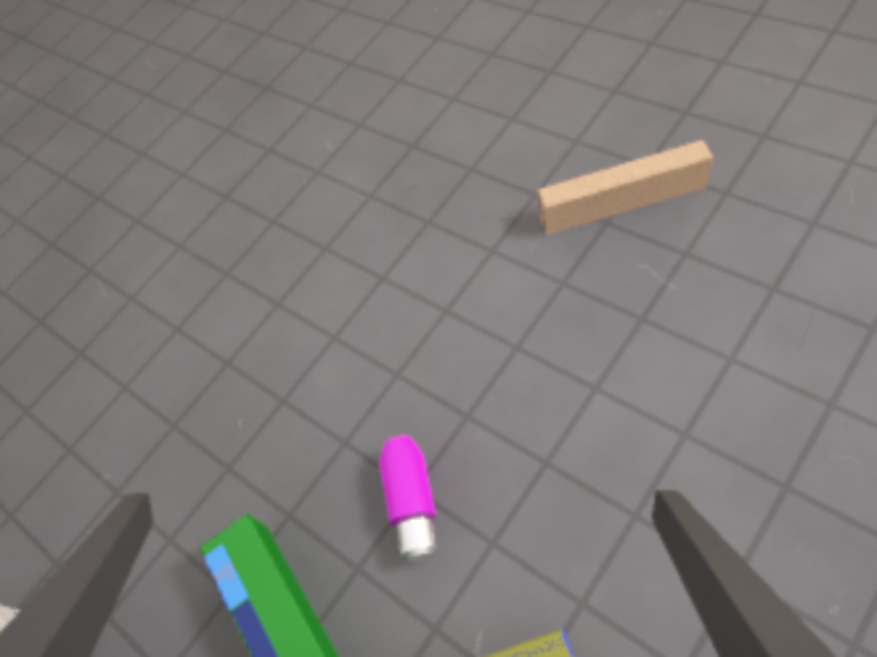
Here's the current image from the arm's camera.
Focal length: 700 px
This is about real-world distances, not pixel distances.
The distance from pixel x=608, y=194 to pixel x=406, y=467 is 14 centimeters.
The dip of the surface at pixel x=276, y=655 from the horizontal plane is 0 degrees.
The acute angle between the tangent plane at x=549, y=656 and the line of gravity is 90 degrees.
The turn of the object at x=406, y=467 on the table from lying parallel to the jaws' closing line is 80 degrees.
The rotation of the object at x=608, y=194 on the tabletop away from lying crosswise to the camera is 13 degrees.
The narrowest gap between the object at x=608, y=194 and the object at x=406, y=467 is 11 centimeters.
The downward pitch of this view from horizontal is 58 degrees.
